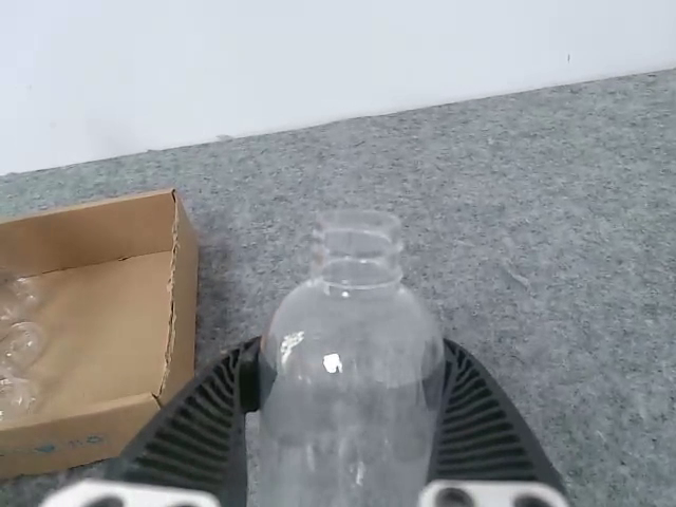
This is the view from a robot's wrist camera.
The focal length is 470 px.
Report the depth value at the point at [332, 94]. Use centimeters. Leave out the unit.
44.6
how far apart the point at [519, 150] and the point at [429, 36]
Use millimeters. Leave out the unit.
128
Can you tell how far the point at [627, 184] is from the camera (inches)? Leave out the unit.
14.8
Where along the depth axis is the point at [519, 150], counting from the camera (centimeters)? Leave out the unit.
41.2
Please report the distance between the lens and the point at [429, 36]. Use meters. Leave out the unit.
0.422
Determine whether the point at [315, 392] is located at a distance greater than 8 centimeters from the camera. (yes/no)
Yes
